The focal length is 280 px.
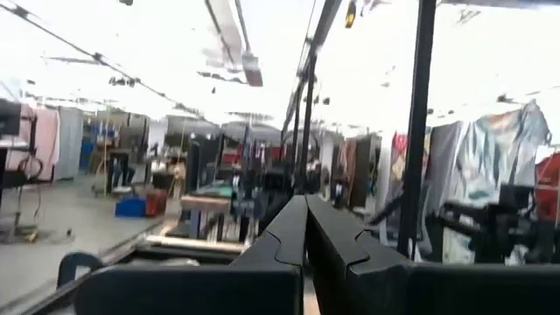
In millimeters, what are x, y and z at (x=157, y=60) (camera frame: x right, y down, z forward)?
(-1807, -1442, 4105)

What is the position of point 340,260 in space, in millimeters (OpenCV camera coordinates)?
(13, 23, 64)

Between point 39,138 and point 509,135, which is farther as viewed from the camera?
point 39,138

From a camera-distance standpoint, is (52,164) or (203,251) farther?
(52,164)

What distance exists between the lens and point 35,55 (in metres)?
3.971

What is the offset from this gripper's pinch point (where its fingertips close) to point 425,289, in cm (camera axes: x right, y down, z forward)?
(0.8, -0.3, -7.4)

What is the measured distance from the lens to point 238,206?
644 millimetres

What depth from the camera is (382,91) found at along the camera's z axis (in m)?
3.945

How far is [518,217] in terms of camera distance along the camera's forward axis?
70.4 cm

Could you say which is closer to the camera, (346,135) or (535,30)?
(535,30)

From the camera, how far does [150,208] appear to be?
4.474 meters

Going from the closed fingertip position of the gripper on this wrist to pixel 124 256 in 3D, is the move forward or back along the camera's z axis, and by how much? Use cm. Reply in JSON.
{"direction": "forward", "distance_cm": 61.0}

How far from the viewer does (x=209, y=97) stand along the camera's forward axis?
4535mm

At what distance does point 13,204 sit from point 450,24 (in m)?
6.053

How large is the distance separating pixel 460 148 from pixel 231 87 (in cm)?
316.5

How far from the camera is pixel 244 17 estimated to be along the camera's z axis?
3150 millimetres

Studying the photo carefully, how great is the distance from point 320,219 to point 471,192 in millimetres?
3378

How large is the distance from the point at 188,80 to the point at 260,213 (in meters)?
4.276

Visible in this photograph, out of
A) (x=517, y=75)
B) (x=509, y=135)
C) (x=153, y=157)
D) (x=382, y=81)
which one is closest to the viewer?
(x=509, y=135)

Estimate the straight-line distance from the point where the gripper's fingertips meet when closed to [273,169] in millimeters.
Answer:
566

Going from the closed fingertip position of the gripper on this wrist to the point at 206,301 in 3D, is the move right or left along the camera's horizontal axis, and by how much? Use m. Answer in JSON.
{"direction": "left", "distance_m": 0.019}

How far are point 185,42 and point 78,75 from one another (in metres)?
2.103

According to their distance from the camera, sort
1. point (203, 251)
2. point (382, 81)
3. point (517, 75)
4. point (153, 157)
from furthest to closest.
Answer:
point (153, 157) > point (382, 81) > point (517, 75) > point (203, 251)

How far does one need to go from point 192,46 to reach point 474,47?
11.117 feet

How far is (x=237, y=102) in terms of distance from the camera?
4510 millimetres

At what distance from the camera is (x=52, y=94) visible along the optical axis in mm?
4371

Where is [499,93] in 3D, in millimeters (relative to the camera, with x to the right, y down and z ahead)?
(2630, -806, 3393)
